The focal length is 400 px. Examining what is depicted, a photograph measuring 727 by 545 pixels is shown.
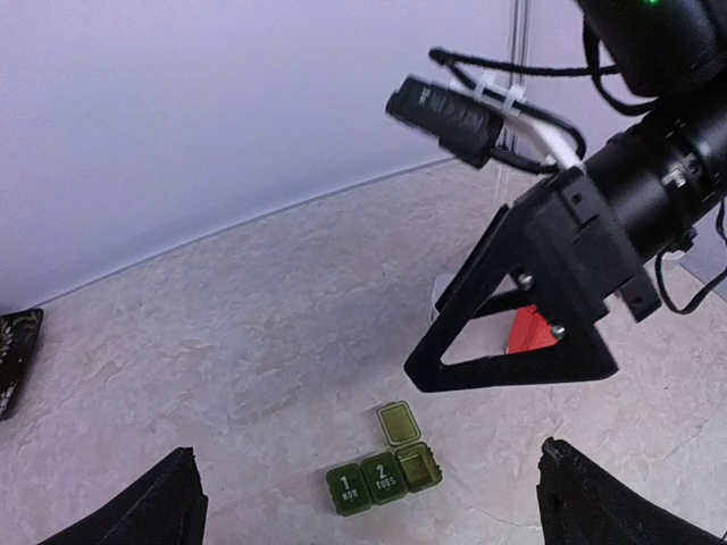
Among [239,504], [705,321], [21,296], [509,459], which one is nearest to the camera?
[239,504]

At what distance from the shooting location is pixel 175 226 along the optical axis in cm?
58.4

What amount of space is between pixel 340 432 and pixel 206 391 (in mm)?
148

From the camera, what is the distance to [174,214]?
57.2 cm

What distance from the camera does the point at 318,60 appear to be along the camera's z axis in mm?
547

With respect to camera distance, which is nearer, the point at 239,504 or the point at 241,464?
the point at 239,504

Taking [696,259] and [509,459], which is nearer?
[509,459]

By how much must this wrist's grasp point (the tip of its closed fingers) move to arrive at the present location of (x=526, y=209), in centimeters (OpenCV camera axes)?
(5.0, -7.1, 2.5)

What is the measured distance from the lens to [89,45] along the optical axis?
0.370 m

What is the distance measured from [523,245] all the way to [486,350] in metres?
0.311

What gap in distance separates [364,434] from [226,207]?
43.0 cm

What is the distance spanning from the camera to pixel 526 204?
122mm

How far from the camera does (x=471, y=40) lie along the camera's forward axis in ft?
2.113

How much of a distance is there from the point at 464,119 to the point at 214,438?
34.0 cm

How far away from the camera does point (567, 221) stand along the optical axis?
0.119 metres

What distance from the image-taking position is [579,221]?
0.123 metres

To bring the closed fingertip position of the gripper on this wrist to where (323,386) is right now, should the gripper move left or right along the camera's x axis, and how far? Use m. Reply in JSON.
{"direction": "left", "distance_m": 0.042}

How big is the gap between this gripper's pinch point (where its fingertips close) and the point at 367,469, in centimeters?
22.6

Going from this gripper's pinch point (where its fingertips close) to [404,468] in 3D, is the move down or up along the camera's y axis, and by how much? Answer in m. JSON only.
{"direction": "down", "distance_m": 0.106}

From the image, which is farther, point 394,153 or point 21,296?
point 394,153

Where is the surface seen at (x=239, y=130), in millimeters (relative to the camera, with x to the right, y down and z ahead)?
(-186, -212, 551)

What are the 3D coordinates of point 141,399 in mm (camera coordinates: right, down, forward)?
(-240, 135, 372)

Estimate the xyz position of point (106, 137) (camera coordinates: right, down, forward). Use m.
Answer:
(-0.357, -0.187, 0.453)

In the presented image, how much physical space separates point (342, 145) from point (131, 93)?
1.150 ft

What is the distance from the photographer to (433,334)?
147 millimetres

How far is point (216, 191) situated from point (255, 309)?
0.231 meters

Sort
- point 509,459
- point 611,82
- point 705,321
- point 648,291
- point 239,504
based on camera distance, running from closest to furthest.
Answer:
point 648,291, point 239,504, point 509,459, point 705,321, point 611,82
